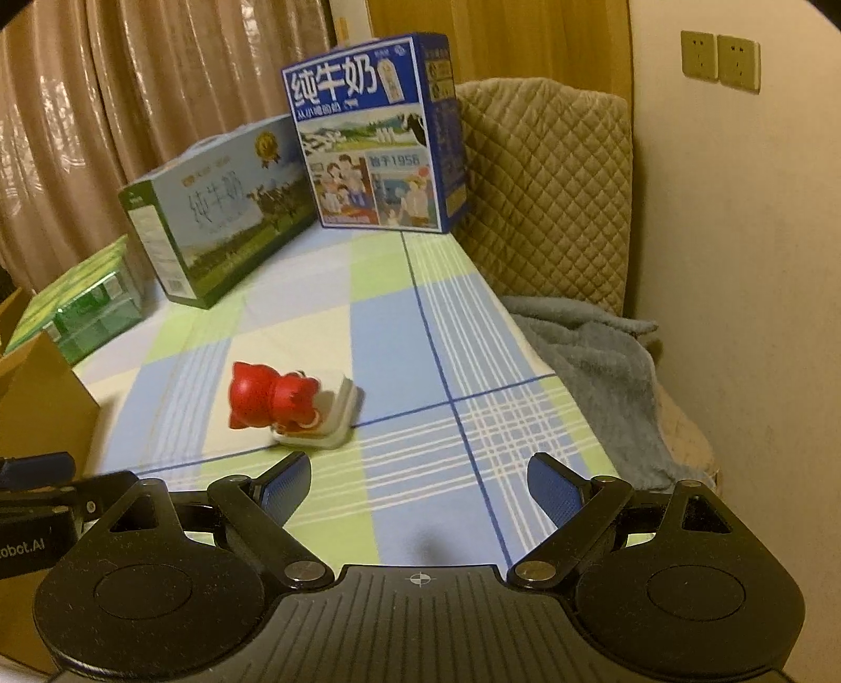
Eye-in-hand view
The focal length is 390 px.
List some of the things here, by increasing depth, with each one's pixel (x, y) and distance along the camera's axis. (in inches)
red plastic toy: [259, 396], 10.2 in
green milk carton box: [206, 218], 17.4 in
blue milk carton box: [378, 124], 17.4 in
beige quilted chair: [549, 162], 23.1 in
gray towel: [596, 353], 24.5 in

